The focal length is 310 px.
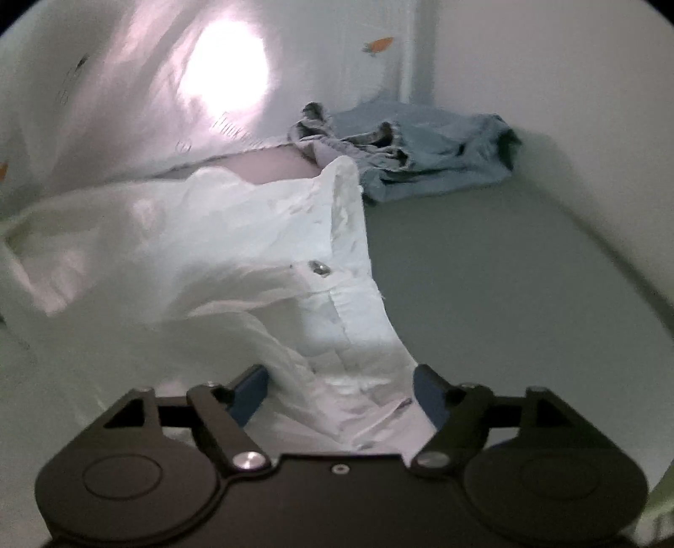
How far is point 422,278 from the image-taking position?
26.0cm

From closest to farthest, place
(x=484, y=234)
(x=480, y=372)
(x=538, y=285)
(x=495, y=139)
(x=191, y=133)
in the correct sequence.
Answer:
(x=480, y=372) → (x=538, y=285) → (x=484, y=234) → (x=495, y=139) → (x=191, y=133)

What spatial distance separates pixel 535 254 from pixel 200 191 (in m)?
0.402

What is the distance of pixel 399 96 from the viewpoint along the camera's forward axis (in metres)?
0.589

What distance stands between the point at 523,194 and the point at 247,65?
533 mm

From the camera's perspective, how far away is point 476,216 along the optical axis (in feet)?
1.122

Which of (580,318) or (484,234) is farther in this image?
(484,234)

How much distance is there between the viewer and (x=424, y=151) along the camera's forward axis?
1.127 ft

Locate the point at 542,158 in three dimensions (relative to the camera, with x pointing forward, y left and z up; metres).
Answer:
(0.376, -0.315, 0.209)

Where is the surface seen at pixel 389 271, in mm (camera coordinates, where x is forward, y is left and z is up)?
(267, -42, 18)

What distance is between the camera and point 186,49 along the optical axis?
36.8 centimetres

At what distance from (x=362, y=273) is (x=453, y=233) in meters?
0.128

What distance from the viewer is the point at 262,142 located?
551 mm

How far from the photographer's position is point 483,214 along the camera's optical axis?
0.346 metres

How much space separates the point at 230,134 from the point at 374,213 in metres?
0.387

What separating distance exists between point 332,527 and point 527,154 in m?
0.539

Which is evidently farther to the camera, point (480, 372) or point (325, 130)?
point (325, 130)

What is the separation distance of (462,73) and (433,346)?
0.547 meters

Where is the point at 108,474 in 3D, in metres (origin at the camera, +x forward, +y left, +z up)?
(0.040, 0.046, -0.036)

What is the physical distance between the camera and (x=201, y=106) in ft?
1.528

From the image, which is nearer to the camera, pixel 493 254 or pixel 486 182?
pixel 493 254

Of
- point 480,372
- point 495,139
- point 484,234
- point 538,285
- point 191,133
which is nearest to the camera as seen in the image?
point 480,372

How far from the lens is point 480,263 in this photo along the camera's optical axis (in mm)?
275
